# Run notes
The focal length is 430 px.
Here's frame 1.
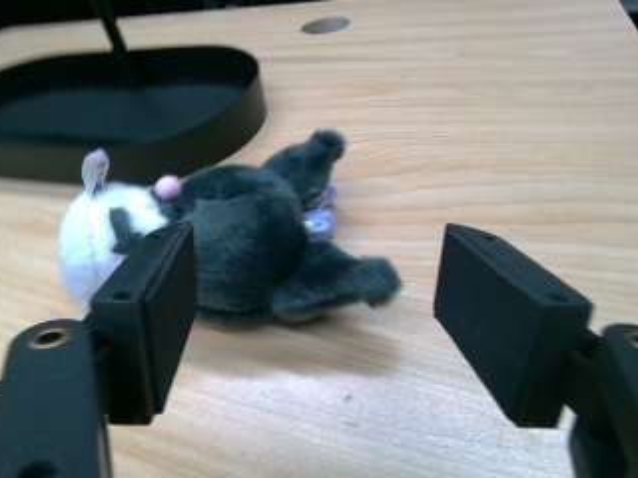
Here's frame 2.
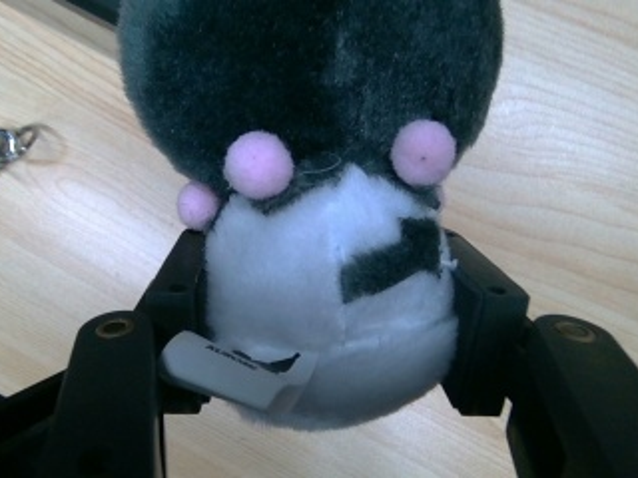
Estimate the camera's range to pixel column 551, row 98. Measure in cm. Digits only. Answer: 23.6
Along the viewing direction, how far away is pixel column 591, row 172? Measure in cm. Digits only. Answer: 23.9
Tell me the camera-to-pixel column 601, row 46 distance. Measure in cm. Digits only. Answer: 23.4
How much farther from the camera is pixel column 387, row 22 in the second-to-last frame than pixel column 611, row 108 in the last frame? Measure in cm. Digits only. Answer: 19.0
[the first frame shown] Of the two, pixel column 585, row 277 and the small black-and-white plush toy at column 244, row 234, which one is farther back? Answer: pixel column 585, row 277
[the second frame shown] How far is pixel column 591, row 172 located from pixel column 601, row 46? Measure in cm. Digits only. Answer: 6.4
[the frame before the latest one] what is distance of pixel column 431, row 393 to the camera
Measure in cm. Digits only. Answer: 14.7
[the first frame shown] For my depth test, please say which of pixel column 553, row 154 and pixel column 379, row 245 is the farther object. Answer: pixel column 553, row 154
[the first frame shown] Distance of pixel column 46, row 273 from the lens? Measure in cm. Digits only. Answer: 21.0
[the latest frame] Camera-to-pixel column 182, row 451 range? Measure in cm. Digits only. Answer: 25.2
